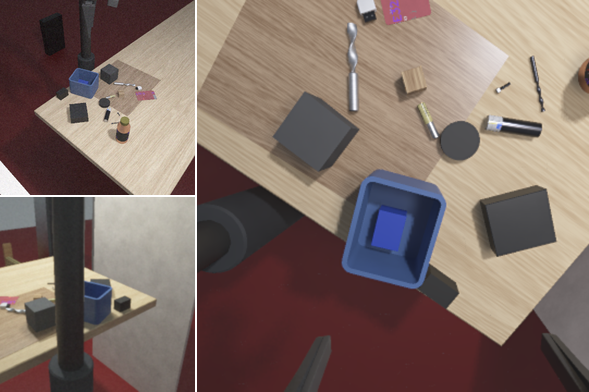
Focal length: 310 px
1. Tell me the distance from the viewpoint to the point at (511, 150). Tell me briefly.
Looks like 383 mm.
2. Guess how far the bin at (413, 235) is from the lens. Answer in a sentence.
The camera is 406 mm from the bin at (413, 235).
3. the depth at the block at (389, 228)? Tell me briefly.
About 375 mm.
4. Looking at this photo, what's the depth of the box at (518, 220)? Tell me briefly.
About 365 mm from the camera.
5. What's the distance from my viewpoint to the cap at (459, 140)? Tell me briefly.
Close to 371 mm.
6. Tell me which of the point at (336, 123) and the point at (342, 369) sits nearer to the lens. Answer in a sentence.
I'd say the point at (336, 123).
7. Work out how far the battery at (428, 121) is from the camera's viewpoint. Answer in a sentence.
Its depth is about 371 mm.
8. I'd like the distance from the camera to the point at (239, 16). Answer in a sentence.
The camera is 374 mm from the point at (239, 16).
